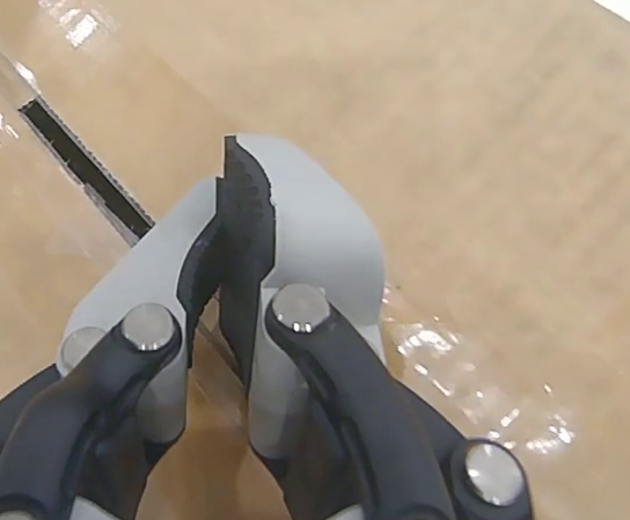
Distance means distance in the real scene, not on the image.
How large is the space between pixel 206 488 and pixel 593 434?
0.255 ft

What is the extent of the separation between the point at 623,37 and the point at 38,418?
0.15m

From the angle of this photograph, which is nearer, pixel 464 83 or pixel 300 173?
pixel 300 173

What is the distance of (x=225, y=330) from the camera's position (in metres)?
0.12

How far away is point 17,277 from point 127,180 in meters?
0.04

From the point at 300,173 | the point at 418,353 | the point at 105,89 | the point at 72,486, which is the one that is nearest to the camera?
the point at 72,486

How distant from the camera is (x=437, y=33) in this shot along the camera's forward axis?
0.471 ft

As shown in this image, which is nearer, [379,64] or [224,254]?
[224,254]

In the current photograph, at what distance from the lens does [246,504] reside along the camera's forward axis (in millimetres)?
118

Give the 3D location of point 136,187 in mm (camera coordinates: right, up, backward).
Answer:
(-48, 18, -140)

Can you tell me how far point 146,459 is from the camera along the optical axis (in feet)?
0.29

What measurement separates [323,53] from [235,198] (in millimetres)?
62

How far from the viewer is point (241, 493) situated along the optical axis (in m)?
0.12

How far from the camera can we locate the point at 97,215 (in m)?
0.14

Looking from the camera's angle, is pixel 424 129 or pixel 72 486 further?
pixel 424 129

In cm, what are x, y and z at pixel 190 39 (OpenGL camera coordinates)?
(-3.7, 6.2, -15.1)

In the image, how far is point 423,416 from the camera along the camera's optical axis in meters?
0.08

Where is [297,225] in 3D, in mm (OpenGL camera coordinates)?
(-4, 5, -90)

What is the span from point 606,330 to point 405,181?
0.05 metres

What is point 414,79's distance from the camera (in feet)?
0.46

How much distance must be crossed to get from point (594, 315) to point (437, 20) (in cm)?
8.0

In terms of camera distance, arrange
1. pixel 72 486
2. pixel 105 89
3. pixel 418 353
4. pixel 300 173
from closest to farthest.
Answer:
pixel 72 486 → pixel 300 173 → pixel 418 353 → pixel 105 89

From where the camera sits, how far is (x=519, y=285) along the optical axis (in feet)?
0.42
